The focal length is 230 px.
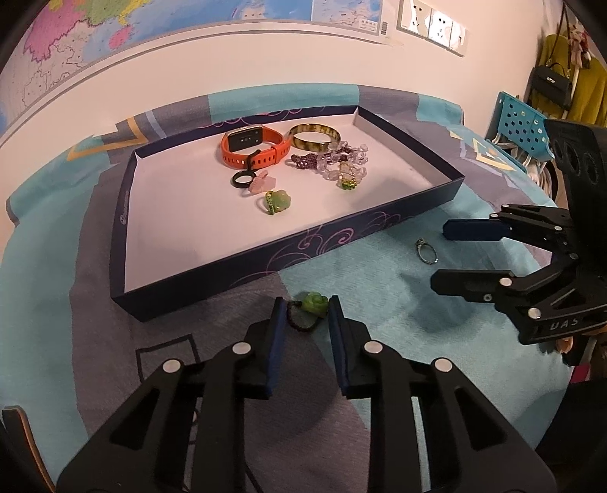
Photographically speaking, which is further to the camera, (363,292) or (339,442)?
(363,292)

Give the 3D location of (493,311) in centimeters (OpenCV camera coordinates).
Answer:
(14.5, 5.2, 13.0)

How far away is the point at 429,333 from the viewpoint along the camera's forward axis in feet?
0.401

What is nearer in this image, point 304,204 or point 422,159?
point 304,204

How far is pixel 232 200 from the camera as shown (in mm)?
181

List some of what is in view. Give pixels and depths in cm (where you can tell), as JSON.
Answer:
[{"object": "dark blue tray", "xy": [304, 250], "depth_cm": 13.9}, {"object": "green-stone ring", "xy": [315, 303]}, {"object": "blue perforated basket", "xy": [520, 129]}, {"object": "silver ring", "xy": [427, 250]}]

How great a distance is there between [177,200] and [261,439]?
18.6 cm

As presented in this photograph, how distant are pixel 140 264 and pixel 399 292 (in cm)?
17.9

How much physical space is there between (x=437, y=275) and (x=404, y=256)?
0.037 metres

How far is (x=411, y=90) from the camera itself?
0.390 meters

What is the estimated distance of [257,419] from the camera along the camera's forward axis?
89 millimetres

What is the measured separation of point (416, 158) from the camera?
235 mm

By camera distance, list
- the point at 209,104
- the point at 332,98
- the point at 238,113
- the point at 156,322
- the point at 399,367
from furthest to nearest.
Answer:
the point at 332,98 > the point at 238,113 > the point at 209,104 > the point at 156,322 > the point at 399,367

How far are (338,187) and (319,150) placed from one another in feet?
0.210

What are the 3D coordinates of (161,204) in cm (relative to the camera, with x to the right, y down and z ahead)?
(-12.5, -3.4, 17.3)

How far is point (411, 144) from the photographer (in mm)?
235

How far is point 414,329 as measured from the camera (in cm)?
12.5

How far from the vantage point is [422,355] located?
0.114m
